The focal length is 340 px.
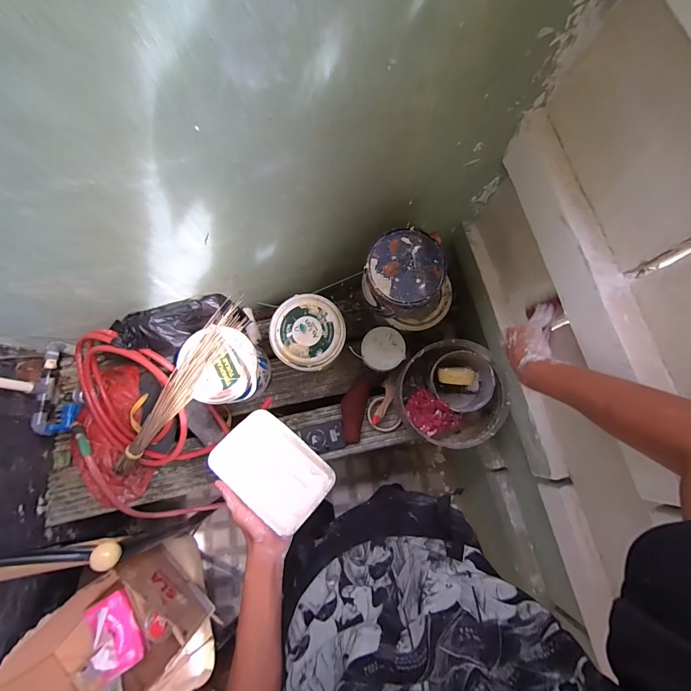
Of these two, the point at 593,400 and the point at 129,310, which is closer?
the point at 593,400

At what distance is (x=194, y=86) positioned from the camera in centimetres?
39.8

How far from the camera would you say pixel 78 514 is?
3.031ft

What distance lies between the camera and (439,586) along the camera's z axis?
0.308m

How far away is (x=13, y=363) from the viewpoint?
0.907m

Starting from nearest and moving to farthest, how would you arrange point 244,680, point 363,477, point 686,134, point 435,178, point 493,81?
point 686,134
point 244,680
point 493,81
point 435,178
point 363,477

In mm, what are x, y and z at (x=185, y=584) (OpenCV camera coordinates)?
(-402, 601, 858)

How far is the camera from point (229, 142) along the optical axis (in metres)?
0.478

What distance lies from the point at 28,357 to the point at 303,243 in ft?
2.790

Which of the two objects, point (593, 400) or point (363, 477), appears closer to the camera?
point (593, 400)

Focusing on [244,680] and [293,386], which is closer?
[244,680]

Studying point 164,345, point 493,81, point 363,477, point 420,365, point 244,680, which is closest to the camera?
point 244,680

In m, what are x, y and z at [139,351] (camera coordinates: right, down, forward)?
(-0.517, 0.016, 0.855)

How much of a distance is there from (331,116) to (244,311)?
61.2 cm

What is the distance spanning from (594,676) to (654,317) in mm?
431

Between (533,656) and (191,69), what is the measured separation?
1.986ft

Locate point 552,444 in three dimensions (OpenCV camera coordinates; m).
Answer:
(0.421, 0.201, 0.692)

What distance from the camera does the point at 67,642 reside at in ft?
2.798

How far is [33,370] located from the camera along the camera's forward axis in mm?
960

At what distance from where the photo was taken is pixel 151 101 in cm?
40.4

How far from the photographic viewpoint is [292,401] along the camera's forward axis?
39.59 inches

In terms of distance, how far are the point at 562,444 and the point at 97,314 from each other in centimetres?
110.0

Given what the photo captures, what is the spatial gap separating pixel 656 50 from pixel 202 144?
52.4 cm
